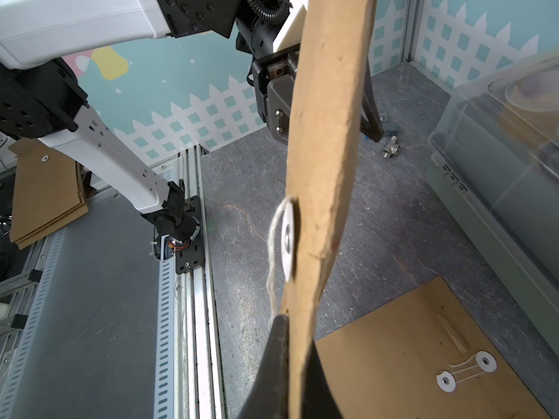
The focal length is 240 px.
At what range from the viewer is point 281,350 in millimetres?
79

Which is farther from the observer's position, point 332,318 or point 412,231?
point 412,231

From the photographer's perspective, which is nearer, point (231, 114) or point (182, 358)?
point (182, 358)

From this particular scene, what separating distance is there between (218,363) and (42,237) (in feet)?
2.361

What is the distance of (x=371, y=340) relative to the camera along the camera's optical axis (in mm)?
391

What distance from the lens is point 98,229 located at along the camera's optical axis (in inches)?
28.33

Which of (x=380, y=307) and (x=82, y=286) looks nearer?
(x=380, y=307)

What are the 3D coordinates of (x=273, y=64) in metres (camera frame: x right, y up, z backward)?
(-0.005, 0.124, -0.212)

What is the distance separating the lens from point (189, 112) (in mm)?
693

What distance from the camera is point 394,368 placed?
36.4cm

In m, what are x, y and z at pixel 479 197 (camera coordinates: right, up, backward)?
(0.298, 0.017, -0.337)

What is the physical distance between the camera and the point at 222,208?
620 mm

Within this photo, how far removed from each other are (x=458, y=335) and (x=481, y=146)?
0.267 m

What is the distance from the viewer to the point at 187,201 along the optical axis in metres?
0.657

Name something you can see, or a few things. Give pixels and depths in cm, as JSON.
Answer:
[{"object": "disc", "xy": [288, 243], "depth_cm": 8.6}]

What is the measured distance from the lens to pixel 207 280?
0.534 m

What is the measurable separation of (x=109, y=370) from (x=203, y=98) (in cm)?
63.9

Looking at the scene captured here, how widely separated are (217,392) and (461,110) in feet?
1.898
